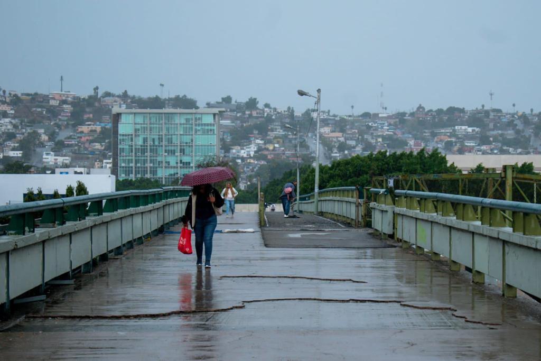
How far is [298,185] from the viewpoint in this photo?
73.6 m

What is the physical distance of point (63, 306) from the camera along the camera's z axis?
378 inches

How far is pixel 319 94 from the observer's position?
54312 millimetres

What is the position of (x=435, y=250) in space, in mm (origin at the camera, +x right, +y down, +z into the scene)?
(2685, 1134, 14023)

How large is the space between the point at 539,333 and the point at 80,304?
5.00m

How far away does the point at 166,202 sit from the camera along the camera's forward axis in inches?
889

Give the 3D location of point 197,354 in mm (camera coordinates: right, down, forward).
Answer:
(-606, 1445, 7145)

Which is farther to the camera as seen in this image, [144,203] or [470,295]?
[144,203]

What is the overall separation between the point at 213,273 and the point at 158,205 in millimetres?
7812

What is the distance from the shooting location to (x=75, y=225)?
1135 centimetres

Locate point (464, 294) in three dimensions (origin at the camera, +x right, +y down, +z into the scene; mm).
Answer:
(2394, 1401, 10633)

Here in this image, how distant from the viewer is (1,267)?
327 inches

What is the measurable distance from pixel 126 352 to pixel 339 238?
13.0 metres

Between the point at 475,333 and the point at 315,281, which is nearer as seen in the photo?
the point at 475,333

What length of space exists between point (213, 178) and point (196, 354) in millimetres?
6904

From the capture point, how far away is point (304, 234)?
70.1 feet

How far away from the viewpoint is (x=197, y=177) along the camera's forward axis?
14.0m

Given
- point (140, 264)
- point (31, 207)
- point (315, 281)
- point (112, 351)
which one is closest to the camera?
point (112, 351)

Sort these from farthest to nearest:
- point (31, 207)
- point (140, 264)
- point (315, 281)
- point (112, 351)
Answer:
point (140, 264) → point (315, 281) → point (31, 207) → point (112, 351)

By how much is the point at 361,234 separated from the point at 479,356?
14229 mm

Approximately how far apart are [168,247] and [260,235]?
13.0ft

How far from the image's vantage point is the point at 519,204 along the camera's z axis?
928cm

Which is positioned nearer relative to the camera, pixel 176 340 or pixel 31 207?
pixel 176 340
